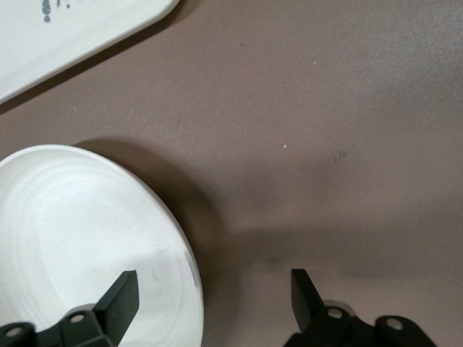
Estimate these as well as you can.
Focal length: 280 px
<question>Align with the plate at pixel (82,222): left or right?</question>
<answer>left</answer>
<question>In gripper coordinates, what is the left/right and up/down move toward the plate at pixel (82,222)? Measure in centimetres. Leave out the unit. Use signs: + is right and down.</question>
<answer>-9.7, -2.1</answer>
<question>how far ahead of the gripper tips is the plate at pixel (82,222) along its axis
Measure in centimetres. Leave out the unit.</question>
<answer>4.0</answer>
